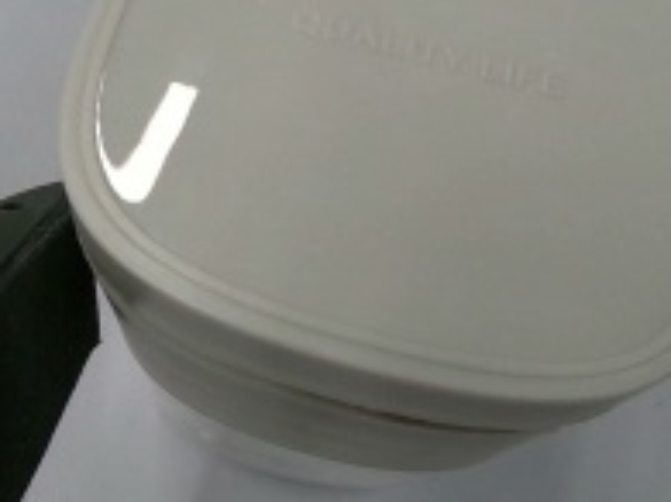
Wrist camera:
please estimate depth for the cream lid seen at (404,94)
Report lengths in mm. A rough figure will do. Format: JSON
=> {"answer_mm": 77}
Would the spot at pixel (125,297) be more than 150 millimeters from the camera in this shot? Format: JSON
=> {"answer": false}
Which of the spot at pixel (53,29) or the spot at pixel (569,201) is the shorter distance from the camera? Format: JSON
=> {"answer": "spot at pixel (569,201)"}
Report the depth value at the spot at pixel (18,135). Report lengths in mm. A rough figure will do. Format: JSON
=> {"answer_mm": 203}
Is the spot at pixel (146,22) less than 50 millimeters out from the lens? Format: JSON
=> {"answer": false}
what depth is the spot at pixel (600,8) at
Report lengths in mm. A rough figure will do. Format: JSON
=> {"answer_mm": 83}
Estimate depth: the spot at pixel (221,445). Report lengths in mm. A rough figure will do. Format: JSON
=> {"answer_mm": 180}
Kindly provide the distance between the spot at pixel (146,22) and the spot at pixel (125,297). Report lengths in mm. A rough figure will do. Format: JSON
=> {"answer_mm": 29}
